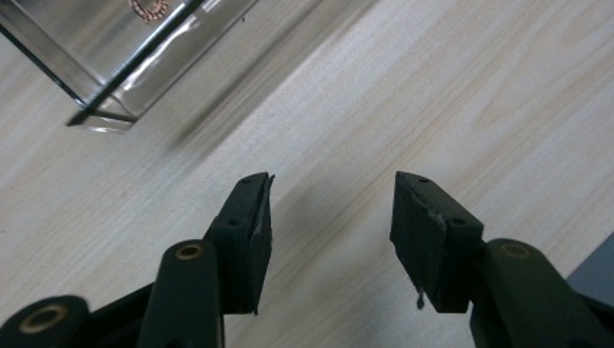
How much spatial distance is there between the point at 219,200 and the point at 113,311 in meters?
0.070

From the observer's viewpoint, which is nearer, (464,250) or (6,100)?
(464,250)

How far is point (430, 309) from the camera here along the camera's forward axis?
0.403 ft

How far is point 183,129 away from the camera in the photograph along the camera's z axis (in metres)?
0.130

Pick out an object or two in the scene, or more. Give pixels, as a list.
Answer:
- small coppery ring (148, 7)

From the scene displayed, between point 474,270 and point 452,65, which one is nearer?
point 474,270

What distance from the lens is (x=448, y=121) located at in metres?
0.128

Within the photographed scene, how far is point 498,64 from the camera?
12.9 centimetres

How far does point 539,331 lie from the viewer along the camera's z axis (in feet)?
0.156

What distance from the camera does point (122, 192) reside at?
12.9 centimetres

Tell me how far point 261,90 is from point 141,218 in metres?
0.072

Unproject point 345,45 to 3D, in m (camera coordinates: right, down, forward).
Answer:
(0.016, -0.054, 0.131)

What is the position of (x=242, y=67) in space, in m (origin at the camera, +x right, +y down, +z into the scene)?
(-0.027, -0.045, 0.132)

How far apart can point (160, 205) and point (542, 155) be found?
15.7 centimetres

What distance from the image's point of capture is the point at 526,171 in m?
0.126

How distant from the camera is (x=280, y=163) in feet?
0.421

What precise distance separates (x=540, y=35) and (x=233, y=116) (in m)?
0.132

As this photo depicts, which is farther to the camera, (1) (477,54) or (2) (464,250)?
(1) (477,54)
